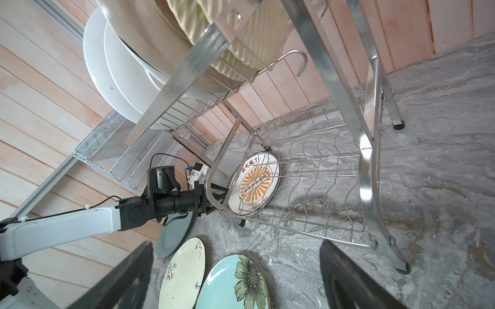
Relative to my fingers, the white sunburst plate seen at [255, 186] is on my right.
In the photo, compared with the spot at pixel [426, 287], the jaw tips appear higher.
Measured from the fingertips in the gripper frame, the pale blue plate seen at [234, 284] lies 0 in to the left, 12 in down and 6 in forward.
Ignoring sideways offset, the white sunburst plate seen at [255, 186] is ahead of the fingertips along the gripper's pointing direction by 14 in.
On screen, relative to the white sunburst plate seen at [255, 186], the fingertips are lower.
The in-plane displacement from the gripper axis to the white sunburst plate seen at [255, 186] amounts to 2 in to the right and 9 in down.
